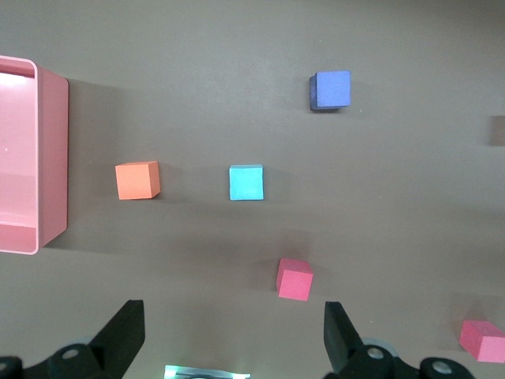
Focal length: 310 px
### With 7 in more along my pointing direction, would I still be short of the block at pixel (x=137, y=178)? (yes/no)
yes

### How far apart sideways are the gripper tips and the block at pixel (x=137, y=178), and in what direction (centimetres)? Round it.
left: 20 cm

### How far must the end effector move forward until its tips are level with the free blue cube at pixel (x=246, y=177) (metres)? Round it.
~0.40 m

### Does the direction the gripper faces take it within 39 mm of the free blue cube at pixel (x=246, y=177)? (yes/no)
no

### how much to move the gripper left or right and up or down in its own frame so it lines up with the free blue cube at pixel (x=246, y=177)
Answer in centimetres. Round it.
left: 1 cm and up: 6 cm

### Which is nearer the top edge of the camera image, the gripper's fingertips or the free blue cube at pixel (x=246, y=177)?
the free blue cube at pixel (x=246, y=177)

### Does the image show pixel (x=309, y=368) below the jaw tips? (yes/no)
yes

